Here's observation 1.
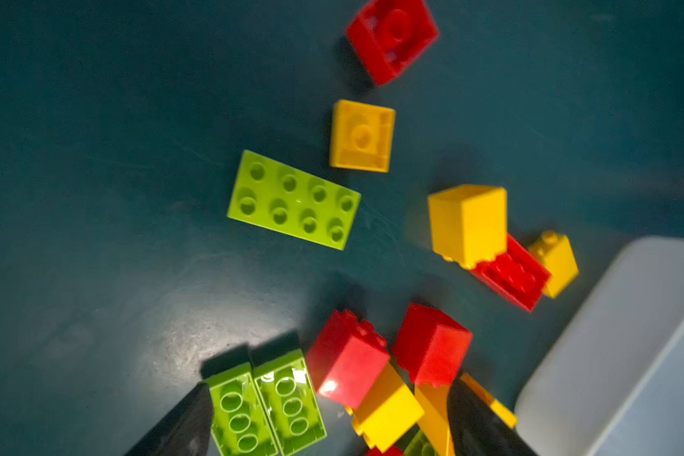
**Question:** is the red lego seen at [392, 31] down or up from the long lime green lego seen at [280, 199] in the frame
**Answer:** up

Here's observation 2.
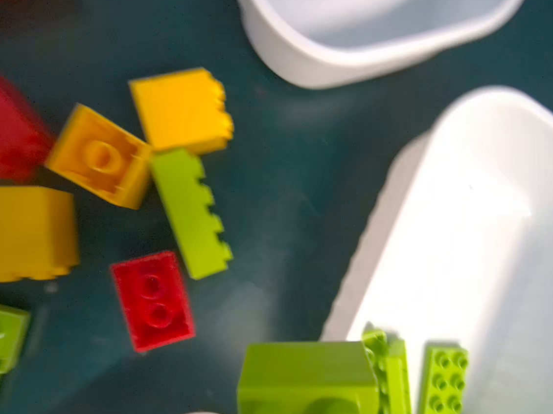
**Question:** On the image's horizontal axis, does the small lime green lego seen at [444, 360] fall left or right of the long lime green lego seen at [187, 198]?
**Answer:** right

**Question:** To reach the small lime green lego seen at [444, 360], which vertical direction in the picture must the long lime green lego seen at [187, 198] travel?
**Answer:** down

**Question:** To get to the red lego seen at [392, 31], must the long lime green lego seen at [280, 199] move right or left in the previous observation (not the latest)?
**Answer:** right

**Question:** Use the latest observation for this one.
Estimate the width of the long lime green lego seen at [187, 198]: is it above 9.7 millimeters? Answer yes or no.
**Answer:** yes

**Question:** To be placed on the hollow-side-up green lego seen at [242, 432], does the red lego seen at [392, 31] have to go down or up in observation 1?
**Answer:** down

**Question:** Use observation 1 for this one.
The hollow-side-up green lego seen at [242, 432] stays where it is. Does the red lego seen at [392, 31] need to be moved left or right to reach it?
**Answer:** left

